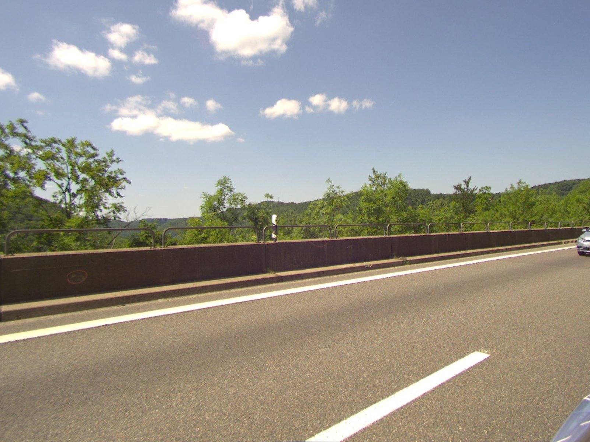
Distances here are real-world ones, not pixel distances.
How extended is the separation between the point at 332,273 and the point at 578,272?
6.75 m

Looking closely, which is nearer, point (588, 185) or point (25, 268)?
point (25, 268)

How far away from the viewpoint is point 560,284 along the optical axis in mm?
8072

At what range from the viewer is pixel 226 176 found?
17.7 metres

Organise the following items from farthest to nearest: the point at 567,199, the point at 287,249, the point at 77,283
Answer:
the point at 567,199
the point at 287,249
the point at 77,283

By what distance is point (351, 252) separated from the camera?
35.5 feet

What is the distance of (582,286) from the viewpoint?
783 centimetres

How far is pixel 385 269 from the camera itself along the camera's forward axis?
1003 cm

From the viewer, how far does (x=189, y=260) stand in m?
7.73

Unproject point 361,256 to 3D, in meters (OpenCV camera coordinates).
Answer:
(2.01, 1.05, 11.07)

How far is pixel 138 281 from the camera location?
704 centimetres

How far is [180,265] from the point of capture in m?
7.58

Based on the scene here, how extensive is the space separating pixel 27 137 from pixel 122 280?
37.4ft

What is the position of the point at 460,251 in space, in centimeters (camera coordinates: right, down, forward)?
(633, 111, 1386)

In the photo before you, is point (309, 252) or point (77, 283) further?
point (309, 252)

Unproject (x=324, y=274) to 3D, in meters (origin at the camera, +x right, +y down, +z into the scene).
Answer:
(0.75, 1.30, 9.25)

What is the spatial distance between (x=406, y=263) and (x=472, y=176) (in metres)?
40.3

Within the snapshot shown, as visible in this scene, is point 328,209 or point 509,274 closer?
point 509,274

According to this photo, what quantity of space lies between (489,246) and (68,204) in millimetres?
16810

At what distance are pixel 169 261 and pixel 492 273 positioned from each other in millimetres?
8162

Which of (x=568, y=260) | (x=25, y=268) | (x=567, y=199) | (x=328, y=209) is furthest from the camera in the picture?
(x=567, y=199)

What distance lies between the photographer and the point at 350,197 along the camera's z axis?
69.2ft

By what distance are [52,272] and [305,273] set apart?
5.07 m
